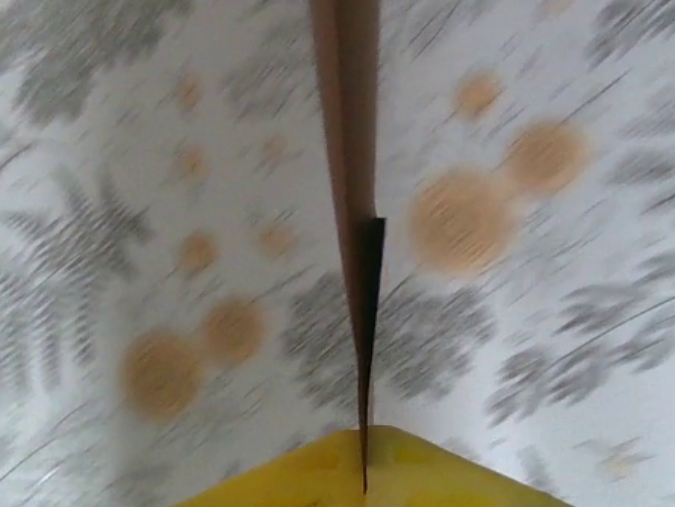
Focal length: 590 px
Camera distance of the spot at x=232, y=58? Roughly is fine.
28 cm
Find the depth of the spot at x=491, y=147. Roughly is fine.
23 cm
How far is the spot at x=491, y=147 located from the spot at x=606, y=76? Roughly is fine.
5 cm
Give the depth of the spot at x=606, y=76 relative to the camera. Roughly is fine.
22 cm
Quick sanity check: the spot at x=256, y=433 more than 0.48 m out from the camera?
No
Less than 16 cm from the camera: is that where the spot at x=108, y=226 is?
No
